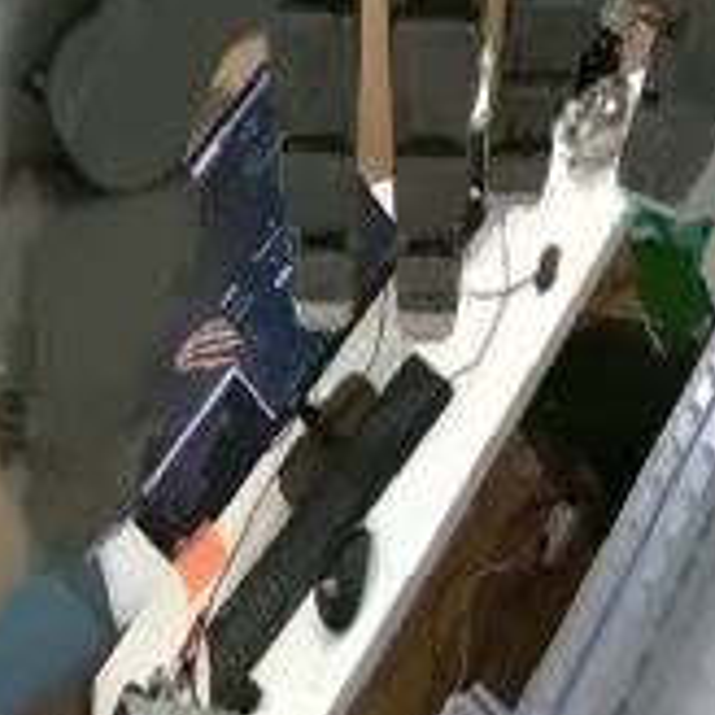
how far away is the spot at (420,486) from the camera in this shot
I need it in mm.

728 millimeters

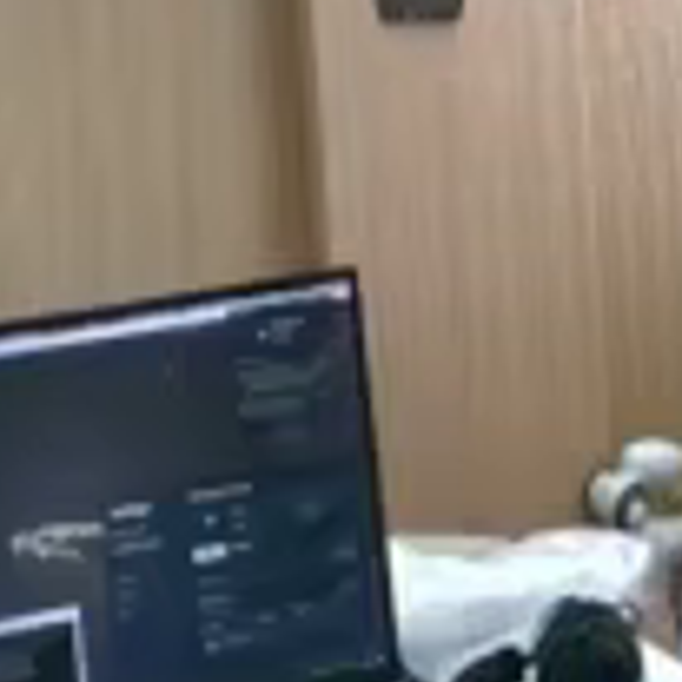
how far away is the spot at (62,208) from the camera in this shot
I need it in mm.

2502 millimeters

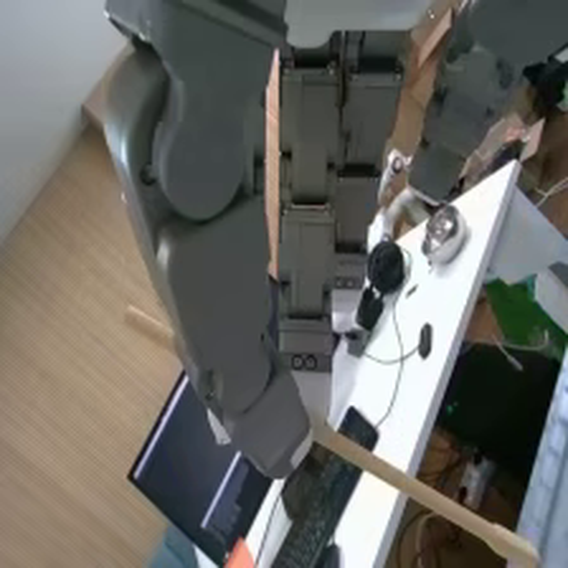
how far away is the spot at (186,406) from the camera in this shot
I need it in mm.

921 millimeters

